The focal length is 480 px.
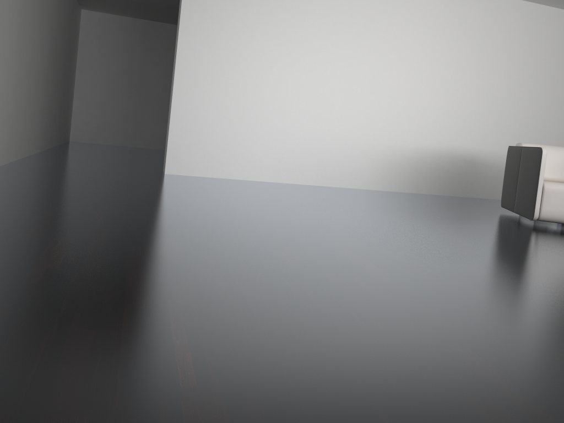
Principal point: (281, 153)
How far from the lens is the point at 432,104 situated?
18.9 ft

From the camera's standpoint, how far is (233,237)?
243cm

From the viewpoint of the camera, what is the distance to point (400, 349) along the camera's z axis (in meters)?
1.32

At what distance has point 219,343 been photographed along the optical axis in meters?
1.24

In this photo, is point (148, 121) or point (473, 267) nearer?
point (473, 267)

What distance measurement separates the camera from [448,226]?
11.7ft

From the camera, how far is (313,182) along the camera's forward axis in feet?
17.7

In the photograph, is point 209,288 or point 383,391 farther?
point 209,288

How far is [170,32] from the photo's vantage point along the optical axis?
8.70 meters

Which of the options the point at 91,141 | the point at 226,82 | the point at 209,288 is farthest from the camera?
the point at 91,141

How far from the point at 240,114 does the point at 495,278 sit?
3388 millimetres

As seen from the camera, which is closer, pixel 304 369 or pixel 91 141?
pixel 304 369

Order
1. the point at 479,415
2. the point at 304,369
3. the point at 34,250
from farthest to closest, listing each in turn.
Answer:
the point at 34,250, the point at 304,369, the point at 479,415

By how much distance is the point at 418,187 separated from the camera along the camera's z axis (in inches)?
228

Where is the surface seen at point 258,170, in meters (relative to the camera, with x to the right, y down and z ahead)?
(-0.26, 0.18, 5.22)

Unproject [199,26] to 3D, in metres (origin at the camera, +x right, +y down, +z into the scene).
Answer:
(-0.84, -1.29, 4.93)

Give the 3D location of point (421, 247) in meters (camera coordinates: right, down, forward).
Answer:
(0.77, 0.52, 2.70)

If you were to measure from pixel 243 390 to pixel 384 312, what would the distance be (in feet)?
2.31

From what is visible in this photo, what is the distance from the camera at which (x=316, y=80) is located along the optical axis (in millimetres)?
5328

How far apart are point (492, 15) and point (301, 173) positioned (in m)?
3.08

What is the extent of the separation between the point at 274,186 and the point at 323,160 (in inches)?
31.3

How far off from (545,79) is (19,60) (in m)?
6.05

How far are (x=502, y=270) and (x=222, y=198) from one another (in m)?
2.06
